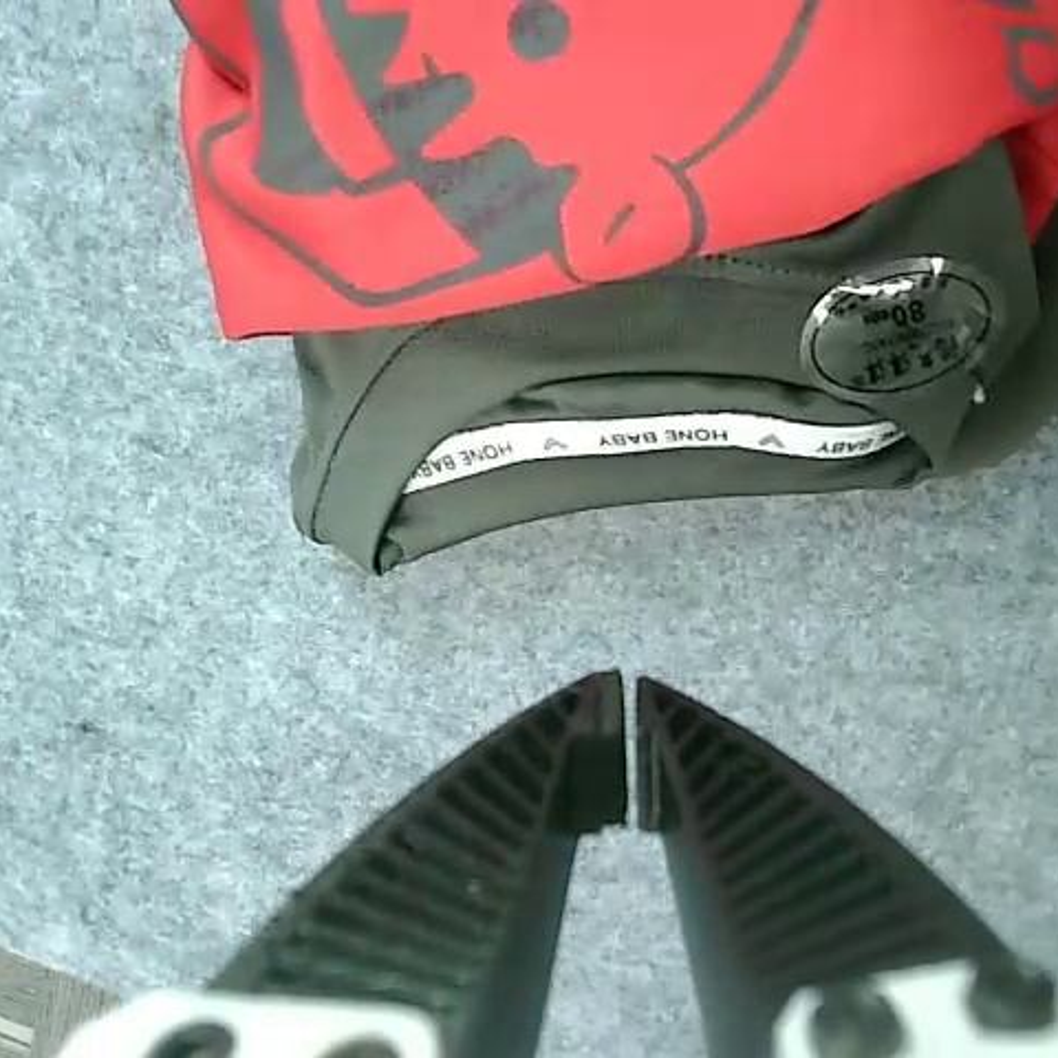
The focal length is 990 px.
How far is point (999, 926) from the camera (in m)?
0.245
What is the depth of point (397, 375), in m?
0.199
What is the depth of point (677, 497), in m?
0.211
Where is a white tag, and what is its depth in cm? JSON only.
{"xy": [470, 452], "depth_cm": 20.5}
